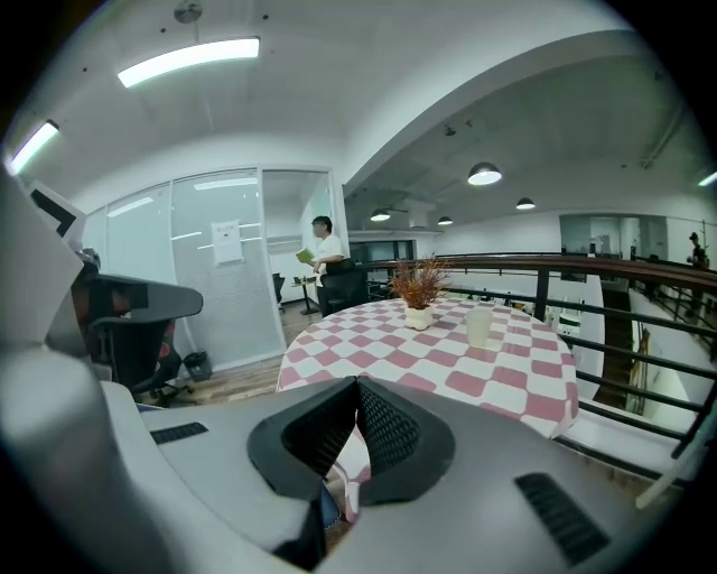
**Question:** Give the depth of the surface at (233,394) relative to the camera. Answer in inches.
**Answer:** 50.7

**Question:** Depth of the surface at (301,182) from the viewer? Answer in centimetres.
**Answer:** 217.1

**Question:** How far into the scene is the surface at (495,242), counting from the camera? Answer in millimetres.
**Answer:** 4564

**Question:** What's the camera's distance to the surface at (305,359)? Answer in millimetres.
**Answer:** 503

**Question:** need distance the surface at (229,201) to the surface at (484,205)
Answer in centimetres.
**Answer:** 651.4

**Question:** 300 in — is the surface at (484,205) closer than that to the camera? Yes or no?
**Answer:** Yes.

